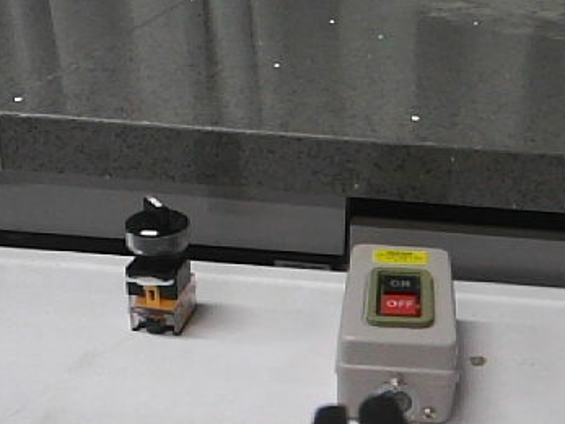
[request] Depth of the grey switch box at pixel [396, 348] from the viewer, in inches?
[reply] 14.6
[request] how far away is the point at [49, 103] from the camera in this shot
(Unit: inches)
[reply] 21.3
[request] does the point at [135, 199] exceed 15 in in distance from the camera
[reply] yes
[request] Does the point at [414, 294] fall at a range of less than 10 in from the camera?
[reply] no
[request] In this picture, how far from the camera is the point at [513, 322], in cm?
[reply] 47.7
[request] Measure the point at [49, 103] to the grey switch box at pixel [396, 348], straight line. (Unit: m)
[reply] 0.297
